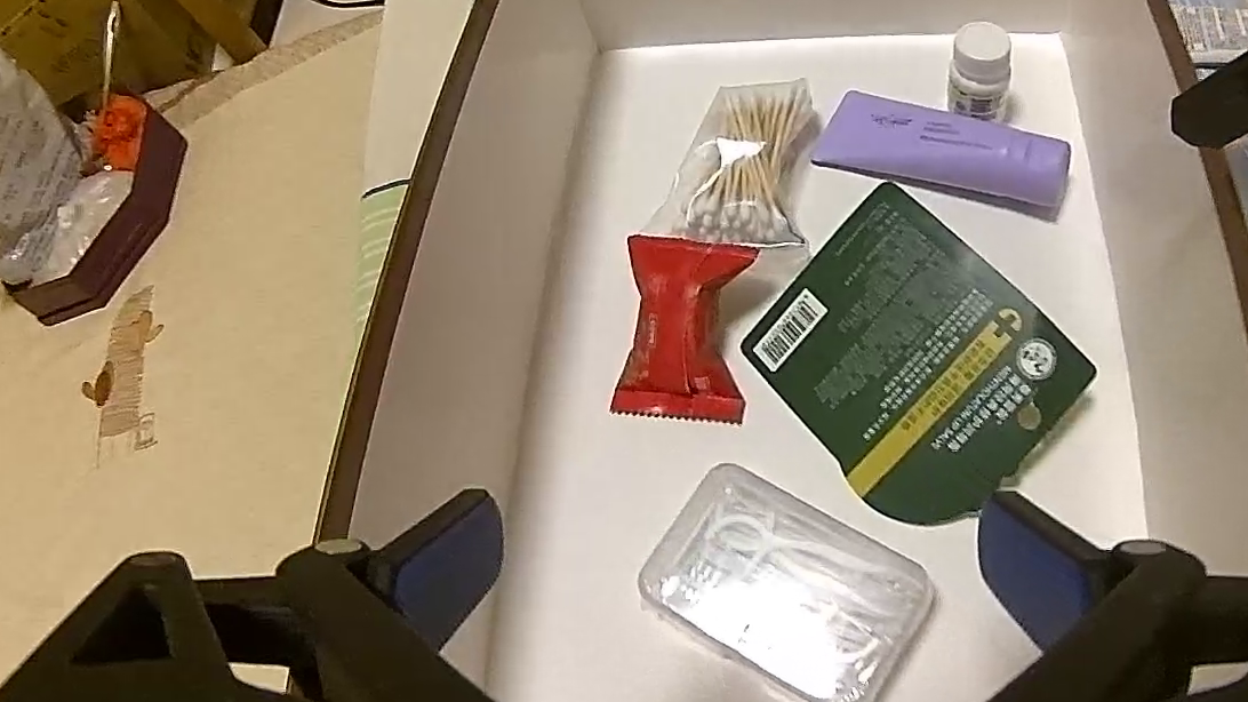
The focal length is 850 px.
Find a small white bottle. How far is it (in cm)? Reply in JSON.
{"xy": [984, 48], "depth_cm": 33.6}
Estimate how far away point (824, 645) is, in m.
0.252
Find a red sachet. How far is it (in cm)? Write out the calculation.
Pixel: (673, 373)
Edge pixels: (676, 415), (692, 241)
Size in the image = √((692 − 676)² + (415 − 241)²) = 175 px
Actual size ≈ 6.6 cm
Distance from the camera = focal length × actual size ÷ size in the image = 850 × 6.6 ÷ 175 = 32.1 cm
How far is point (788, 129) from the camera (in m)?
0.361
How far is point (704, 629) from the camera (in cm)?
25.6
